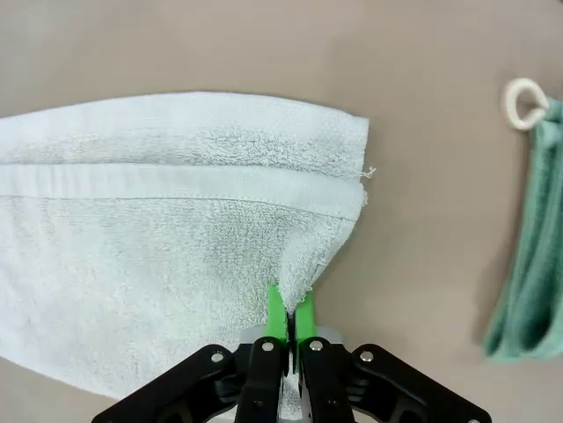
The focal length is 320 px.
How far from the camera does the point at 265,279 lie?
141mm

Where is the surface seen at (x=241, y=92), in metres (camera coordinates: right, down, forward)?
(-0.020, -0.059, 0.141)

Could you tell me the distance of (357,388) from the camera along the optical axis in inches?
3.61

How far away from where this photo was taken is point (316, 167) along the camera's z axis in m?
0.132

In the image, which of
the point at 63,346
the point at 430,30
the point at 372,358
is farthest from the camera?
the point at 63,346

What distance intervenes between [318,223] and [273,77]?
7.0cm

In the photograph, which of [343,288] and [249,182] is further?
[343,288]

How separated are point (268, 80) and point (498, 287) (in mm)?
180

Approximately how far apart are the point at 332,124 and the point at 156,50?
0.095 m

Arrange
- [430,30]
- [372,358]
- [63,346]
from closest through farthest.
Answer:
[372,358], [430,30], [63,346]

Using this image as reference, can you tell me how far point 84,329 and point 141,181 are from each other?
0.101 meters

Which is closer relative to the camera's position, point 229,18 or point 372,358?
point 372,358

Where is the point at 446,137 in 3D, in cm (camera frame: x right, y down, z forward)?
(8.3, -4.1, 14.5)

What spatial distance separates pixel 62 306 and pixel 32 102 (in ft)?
0.409

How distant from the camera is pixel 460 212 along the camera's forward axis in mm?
155

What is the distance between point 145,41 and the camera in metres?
0.134

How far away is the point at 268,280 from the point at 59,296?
0.421 feet

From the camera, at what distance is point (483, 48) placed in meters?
0.131

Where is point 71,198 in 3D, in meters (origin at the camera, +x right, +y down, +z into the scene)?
(-0.108, -0.010, 0.138)

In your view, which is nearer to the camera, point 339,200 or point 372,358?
point 372,358

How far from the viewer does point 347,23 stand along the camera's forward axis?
131mm

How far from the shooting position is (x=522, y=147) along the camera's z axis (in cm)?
14.4

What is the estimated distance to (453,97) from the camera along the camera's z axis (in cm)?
13.9
